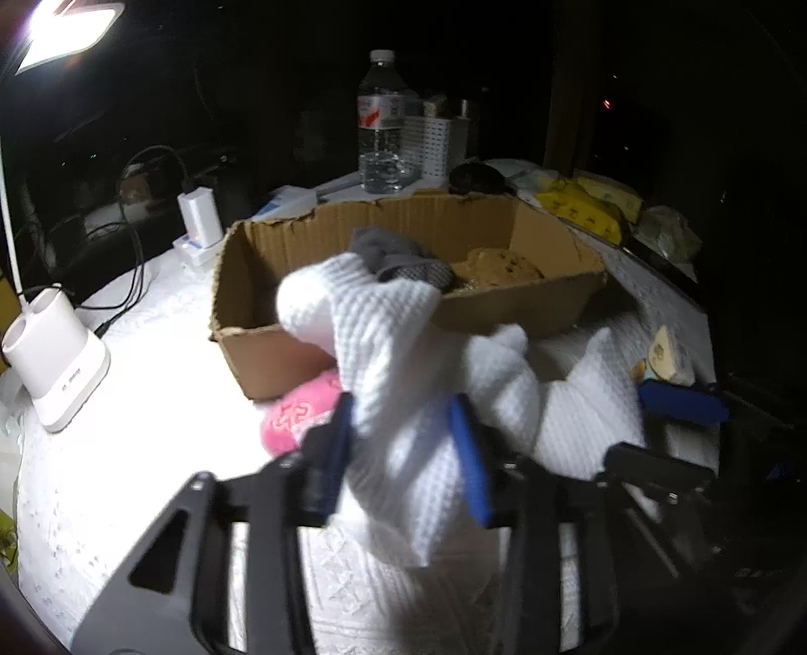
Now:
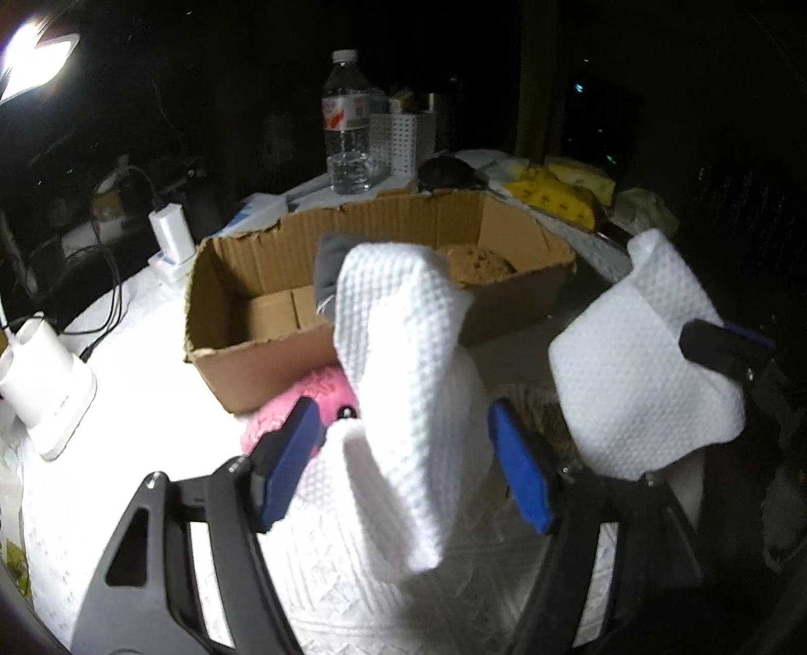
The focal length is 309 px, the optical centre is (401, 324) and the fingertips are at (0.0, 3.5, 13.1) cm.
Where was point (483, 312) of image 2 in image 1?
[516, 314]
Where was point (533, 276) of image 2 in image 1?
[567, 281]
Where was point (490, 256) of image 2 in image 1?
[521, 261]
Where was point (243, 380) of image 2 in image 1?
[269, 364]
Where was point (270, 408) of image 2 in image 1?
[294, 395]
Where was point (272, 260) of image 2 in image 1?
[303, 249]
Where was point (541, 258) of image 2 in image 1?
[572, 266]
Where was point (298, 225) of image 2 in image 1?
[332, 217]
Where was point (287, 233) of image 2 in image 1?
[320, 223]
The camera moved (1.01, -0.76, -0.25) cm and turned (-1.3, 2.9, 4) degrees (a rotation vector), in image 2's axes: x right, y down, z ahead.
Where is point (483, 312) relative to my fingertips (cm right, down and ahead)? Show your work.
Match in image 1: (516, 314)
Lens distortion: too large to triangulate
Estimated depth ~ 18.9 cm
Right of the camera ~ 5.2 cm
Down from the camera ~ -0.8 cm
From the fingertips = (right, down, depth) - fingertips = (5.2, -0.8, 18.9) - (0.0, 3.5, 13.1) = (5.2, -4.3, 5.8) cm
Is that point where the fingertips would close? no
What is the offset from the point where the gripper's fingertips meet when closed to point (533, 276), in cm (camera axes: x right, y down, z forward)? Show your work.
Match in image 1: (567, 281)
Lens distortion: too large to triangulate
Estimated depth ~ 18.1 cm
Right of the camera ~ 8.4 cm
Down from the camera ~ -3.1 cm
From the fingertips = (right, down, depth) - fingertips = (8.4, -3.1, 18.1) - (0.0, 3.5, 13.1) = (8.4, -6.6, 5.0) cm
Is that point where the fingertips would close? no
